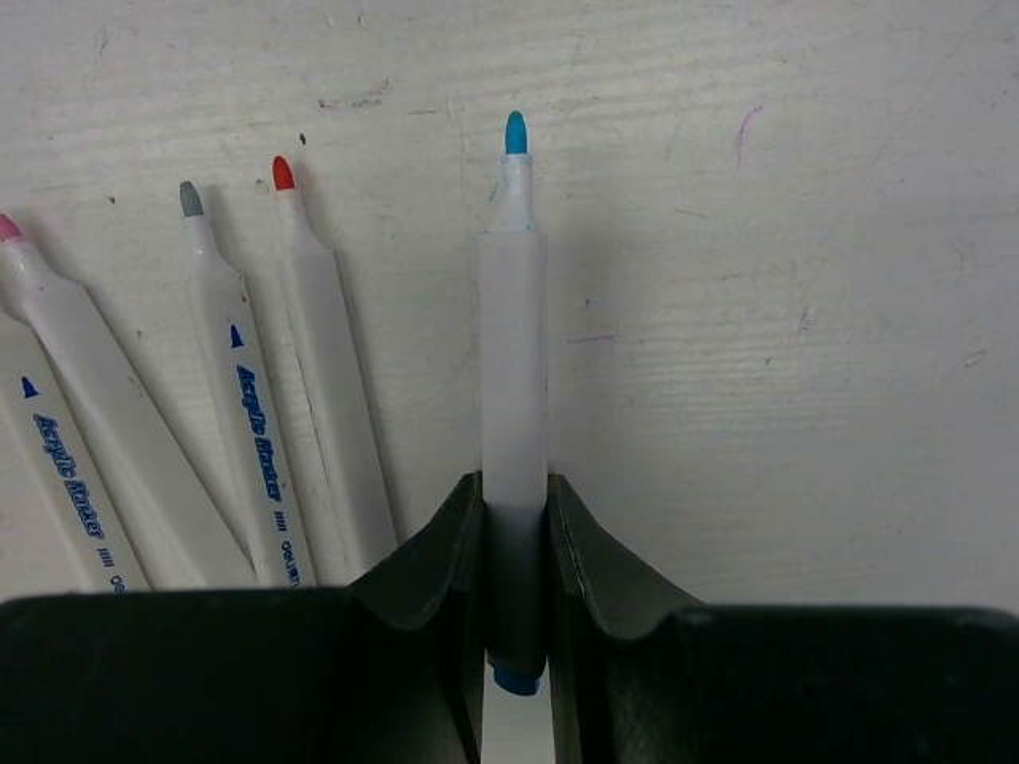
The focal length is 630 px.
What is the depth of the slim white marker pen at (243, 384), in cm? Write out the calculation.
Actual span ≈ 1.2 cm
Edges: (212, 392), (266, 379)
Apparent span = √((266 − 212)² + (392 − 379)²) = 56 px
Distance from the camera = focal length × actual span / apparent span = 630 × 1.2 / 56 = 13.5 cm
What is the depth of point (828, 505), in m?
0.15
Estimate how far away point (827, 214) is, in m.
0.13
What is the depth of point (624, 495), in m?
0.15
